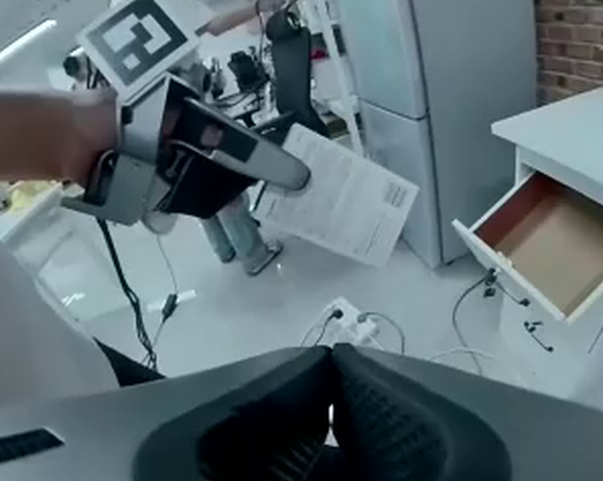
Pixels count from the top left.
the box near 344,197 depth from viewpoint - 262mm
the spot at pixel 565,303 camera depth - 502mm
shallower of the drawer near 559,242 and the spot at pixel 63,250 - the drawer near 559,242
